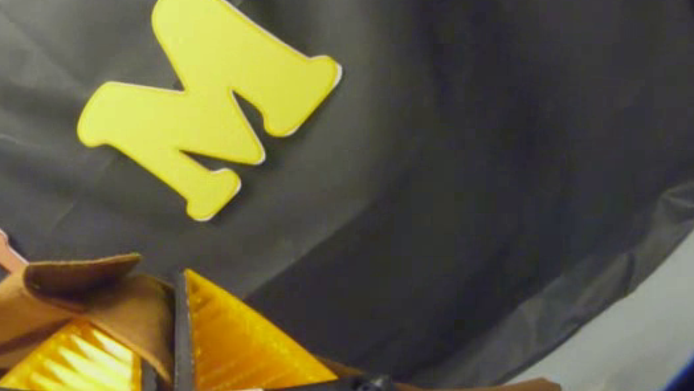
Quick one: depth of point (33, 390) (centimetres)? 6.8 cm
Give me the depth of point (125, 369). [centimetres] 8.5 cm
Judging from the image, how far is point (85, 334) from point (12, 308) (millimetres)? 29 mm
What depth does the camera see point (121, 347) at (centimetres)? 9.3 cm
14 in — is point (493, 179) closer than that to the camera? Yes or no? no
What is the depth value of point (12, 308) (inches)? 3.8 in
